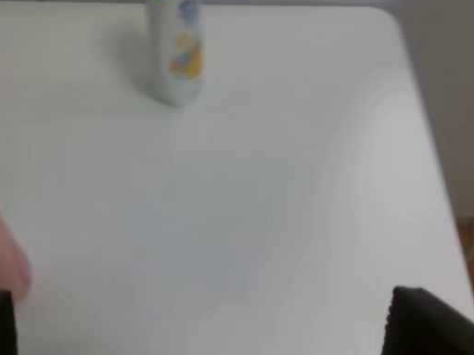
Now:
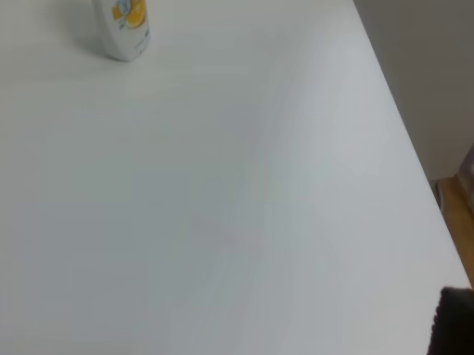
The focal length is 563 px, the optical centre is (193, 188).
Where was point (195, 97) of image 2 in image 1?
[241, 154]
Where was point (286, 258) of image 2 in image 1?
[314, 343]
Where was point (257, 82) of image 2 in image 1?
[305, 144]
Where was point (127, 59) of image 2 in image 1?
[179, 105]
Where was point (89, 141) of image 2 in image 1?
[132, 190]
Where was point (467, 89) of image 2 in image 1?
out of view
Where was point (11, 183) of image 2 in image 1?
[53, 228]
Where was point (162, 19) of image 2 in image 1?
[217, 62]
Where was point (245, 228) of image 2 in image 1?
[277, 305]
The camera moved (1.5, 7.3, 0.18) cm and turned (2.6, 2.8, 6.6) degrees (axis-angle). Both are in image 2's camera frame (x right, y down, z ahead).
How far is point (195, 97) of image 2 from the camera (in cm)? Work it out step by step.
Match in image 1: (241, 154)
Lens distortion: small
Without the rotation = (241, 154) rotated by (-2.6, -2.8, -6.6) degrees = (211, 176)
Disparity in y = 176 - 97 = 79 px
Pixels from centre = 176 - 188 = -12 px
Depth = (focal length * move down - pixels from centre * move ahead) / disparity = (563 * 7.3 - (-12) * 0.18) / 79 = (4109.9 - (-2.16)) / 79 = 4112.06 / 79 = 52.1 cm
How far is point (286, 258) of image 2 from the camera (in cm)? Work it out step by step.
Match in image 1: (314, 343)
Lens distortion: small
Without the rotation = (314, 343) rotated by (-2.6, -2.8, -6.6) degrees = (305, 356)
Disparity in y = 356 - 258 = 98 px
Pixels from centre = 356 - 188 = 168 px
Depth = (focal length * move down - pixels from centre * move ahead) / disparity = (563 * 7.3 - 168 * 0.18) / 98 = (4109.9 - 30.24) / 98 = 4079.66 / 98 = 41.6 cm
